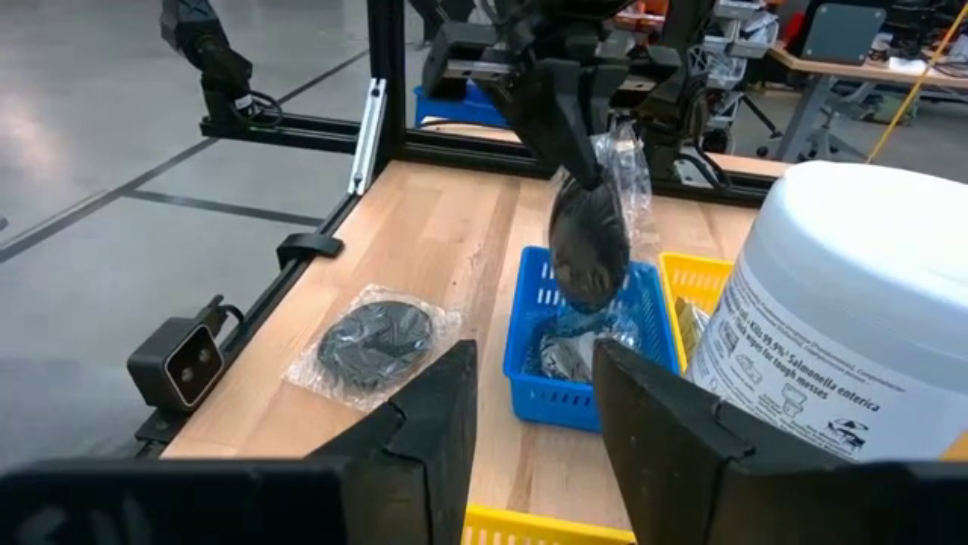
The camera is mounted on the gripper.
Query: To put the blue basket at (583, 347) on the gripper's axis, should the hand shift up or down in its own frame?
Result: Down
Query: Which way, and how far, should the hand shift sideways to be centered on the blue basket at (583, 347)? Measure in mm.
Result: Right by 54 mm
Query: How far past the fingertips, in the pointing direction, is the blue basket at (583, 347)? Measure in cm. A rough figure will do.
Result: 19 cm
